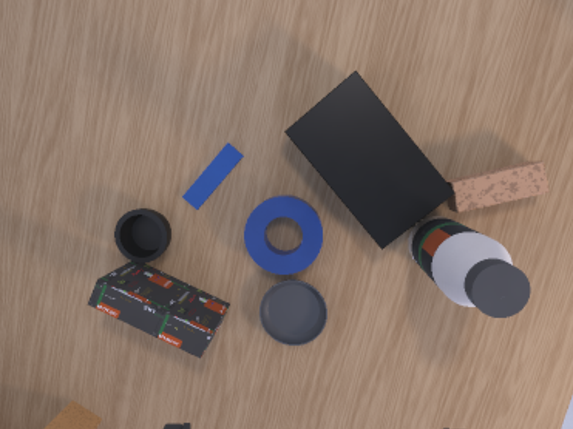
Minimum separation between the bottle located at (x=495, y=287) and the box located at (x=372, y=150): 1.0cm
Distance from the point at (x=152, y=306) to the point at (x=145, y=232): 8.6cm
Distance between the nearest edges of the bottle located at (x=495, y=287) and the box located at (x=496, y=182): 0.7cm
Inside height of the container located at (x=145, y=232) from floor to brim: 1.9cm
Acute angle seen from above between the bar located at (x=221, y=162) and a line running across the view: 48°
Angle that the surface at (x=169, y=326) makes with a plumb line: 89°
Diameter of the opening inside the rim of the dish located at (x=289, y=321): 5.6cm
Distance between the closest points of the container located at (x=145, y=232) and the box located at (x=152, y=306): 0.5cm
